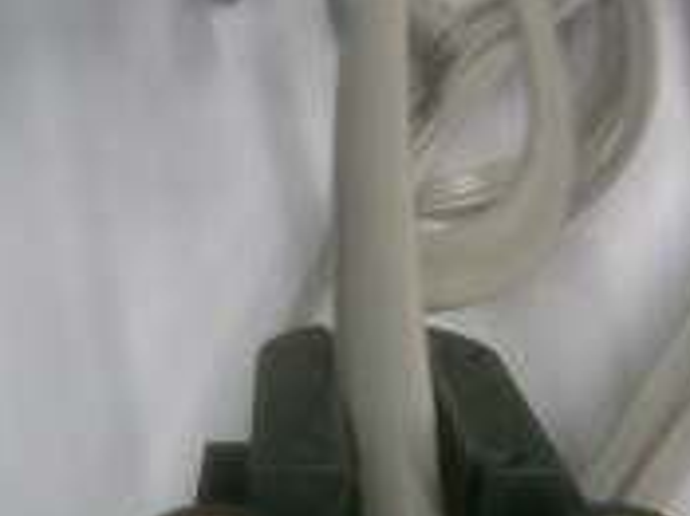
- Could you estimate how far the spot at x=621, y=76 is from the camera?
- approximately 26.6 cm
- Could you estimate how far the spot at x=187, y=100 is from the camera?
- approximately 24.2 cm
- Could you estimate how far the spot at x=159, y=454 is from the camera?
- approximately 20.4 cm
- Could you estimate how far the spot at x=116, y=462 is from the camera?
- approximately 20.1 cm
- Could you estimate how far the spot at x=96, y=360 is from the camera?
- approximately 21.0 cm
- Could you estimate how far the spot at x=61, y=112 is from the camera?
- approximately 23.3 cm
